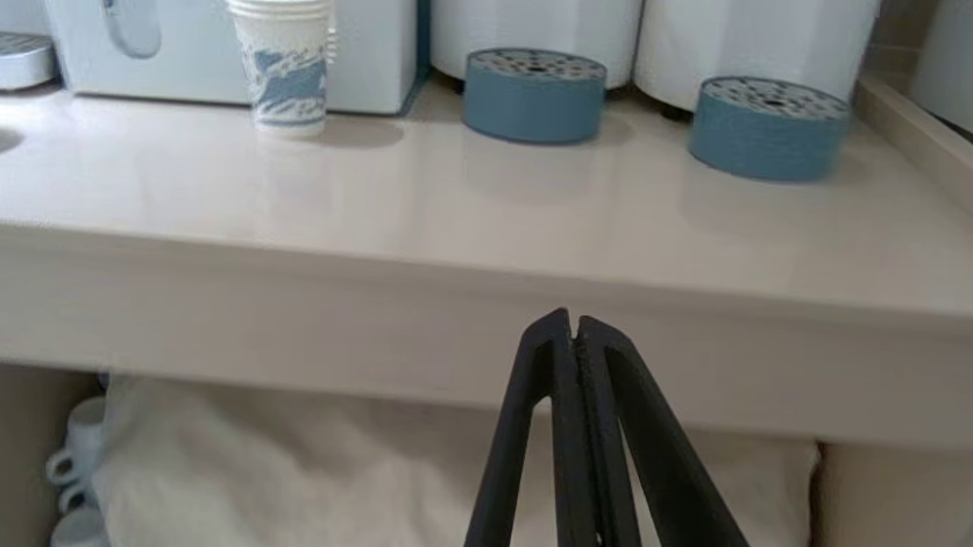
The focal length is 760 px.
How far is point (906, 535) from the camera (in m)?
0.603
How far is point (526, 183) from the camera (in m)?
0.549
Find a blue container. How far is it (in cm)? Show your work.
Pixel: (768, 121)
Edge pixels: (694, 113), (840, 146)
Size in pixels = √((840 - 694)² + (146 - 113)²) = 150 px
Physical size ≈ 11.4 cm
Depth = focal length × physical size / size in pixels = 760 × 11.4 / 150 = 57.8 cm
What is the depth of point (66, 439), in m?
0.807
